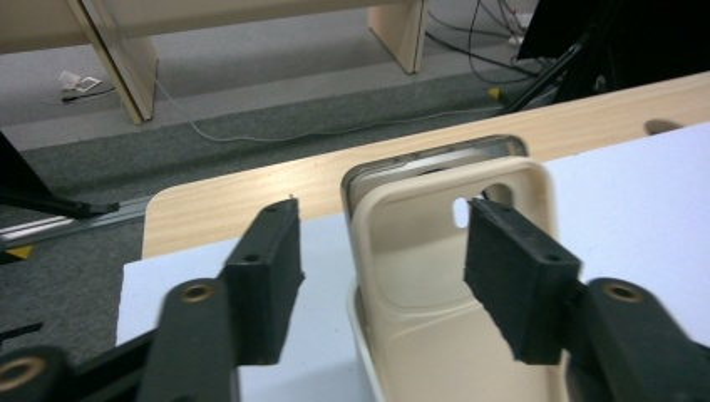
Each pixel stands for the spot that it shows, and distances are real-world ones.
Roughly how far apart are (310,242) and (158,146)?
1.371 m

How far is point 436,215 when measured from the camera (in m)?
0.141

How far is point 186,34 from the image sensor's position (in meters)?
2.054

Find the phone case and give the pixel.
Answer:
(436, 243)

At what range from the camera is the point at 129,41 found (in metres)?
1.401

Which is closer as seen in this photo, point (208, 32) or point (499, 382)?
point (499, 382)

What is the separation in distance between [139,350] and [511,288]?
0.075m

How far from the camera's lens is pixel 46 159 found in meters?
1.367

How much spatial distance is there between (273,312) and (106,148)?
65.15 inches

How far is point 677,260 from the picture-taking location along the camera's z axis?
26.9cm

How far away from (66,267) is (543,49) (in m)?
1.816

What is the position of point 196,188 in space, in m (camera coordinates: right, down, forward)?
(-0.152, -0.013, 0.350)

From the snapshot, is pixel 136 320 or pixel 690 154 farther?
pixel 690 154

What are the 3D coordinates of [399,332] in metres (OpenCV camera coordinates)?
(0.020, 0.058, 0.161)

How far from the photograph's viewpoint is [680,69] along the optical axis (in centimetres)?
107.2

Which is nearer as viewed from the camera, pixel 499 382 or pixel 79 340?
pixel 499 382

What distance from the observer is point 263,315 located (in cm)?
7.5

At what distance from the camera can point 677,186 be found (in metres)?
0.320
